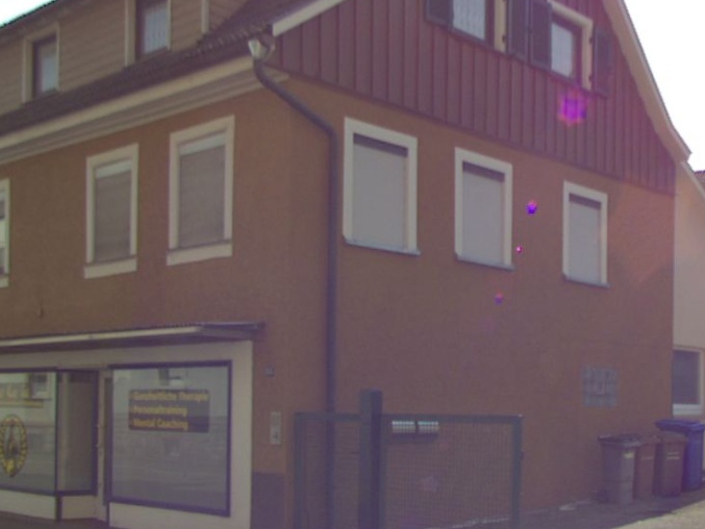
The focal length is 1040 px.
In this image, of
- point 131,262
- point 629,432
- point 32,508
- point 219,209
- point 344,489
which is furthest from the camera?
point 629,432

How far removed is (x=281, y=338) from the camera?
11162 millimetres

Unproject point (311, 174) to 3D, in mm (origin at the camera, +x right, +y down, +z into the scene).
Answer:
(-416, -942, 11577)

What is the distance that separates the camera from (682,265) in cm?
1778

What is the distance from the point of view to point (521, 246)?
14.2m

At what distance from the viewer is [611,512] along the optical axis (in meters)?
13.7

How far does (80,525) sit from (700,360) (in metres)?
11.0

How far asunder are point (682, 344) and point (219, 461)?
9.34 meters

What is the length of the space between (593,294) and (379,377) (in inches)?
187

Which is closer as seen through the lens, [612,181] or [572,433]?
[572,433]

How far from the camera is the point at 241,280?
11.7m

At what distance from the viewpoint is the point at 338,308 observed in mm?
11650

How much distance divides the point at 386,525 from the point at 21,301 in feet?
24.9

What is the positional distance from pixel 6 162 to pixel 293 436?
282 inches

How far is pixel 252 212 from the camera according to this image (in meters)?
11.7

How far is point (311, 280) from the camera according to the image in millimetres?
11436

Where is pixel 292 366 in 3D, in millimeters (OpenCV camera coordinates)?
(-627, 1058, 11136)

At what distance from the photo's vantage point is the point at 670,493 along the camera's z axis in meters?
14.7

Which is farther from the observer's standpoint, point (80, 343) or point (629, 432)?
point (629, 432)

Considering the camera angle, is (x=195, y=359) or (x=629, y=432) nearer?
(x=195, y=359)

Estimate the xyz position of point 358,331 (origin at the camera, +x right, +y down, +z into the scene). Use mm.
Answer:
(83, 739, 11845)

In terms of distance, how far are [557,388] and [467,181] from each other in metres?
3.24

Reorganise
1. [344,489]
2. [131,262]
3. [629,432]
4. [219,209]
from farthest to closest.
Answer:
[629,432] → [131,262] → [219,209] → [344,489]
